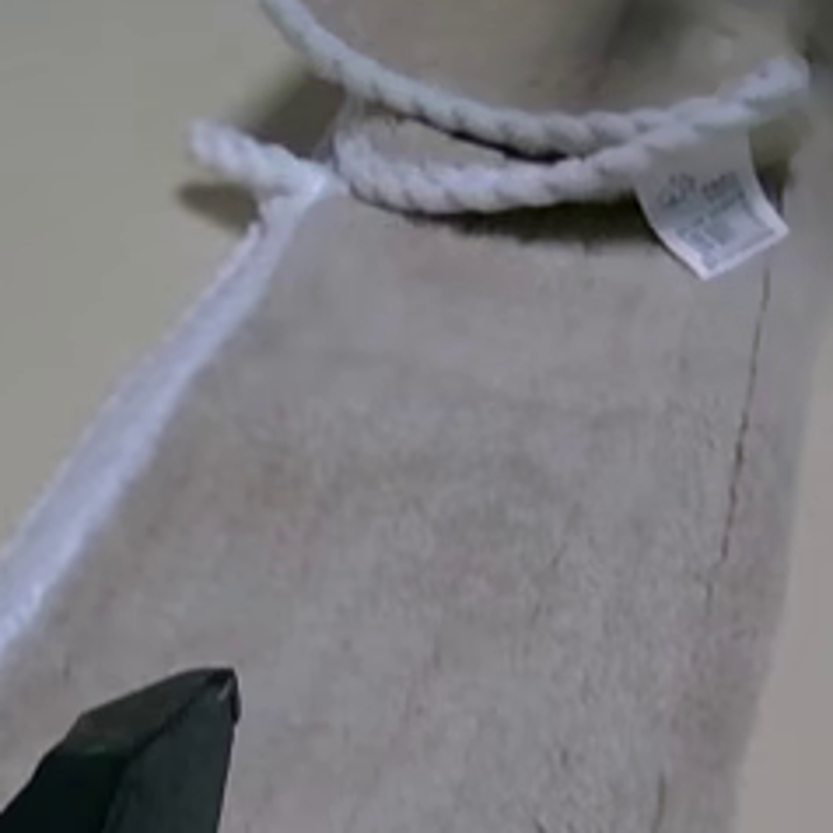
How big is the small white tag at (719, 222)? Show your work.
True size ≈ 2.7 cm
Opposite edges: (687, 156), (741, 265)
Apparent size = √((741 − 687)² + (265 − 156)²) = 122 px
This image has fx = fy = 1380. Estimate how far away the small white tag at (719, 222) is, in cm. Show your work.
Depth = focal length × true size ÷ apparent size = 1380 × 2.7 ÷ 122 = 30.5 cm
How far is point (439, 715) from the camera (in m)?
0.206
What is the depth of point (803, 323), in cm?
28.4
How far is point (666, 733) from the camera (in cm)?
20.6
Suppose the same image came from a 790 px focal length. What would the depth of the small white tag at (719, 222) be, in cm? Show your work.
Depth = focal length × true size ÷ apparent size = 790 × 2.7 ÷ 122 = 17.5 cm
